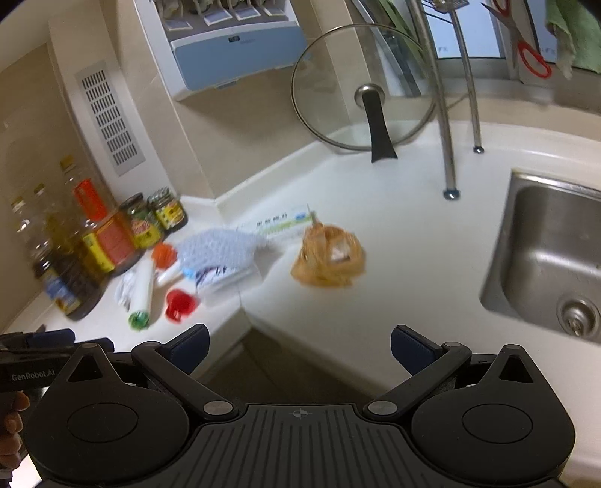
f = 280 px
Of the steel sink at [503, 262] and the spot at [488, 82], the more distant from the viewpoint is the spot at [488, 82].
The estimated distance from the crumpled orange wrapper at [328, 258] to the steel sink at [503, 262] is 218 mm.
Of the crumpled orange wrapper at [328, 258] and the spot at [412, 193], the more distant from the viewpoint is the spot at [412, 193].
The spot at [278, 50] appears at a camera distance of 432 mm.
